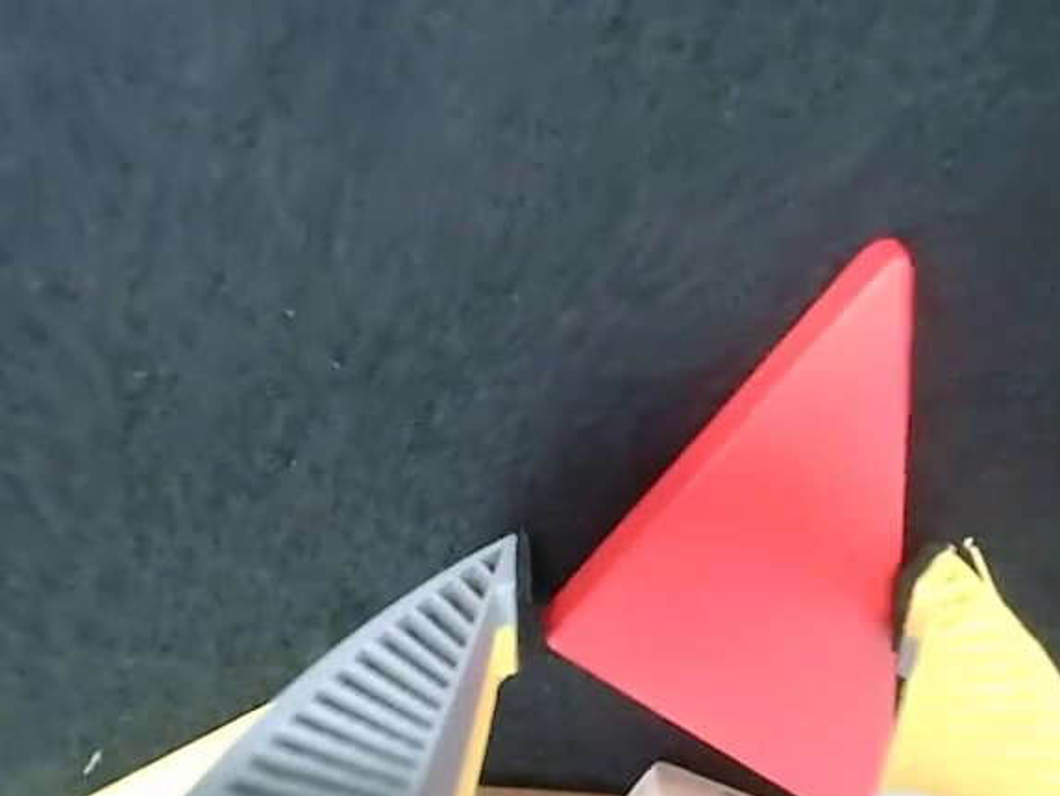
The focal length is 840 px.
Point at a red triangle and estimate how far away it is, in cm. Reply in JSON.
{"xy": [733, 606], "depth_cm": 11.8}
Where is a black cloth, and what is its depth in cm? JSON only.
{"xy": [380, 286], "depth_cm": 10.8}
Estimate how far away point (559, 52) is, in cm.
9.7
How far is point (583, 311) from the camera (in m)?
0.109
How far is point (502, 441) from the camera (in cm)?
11.7
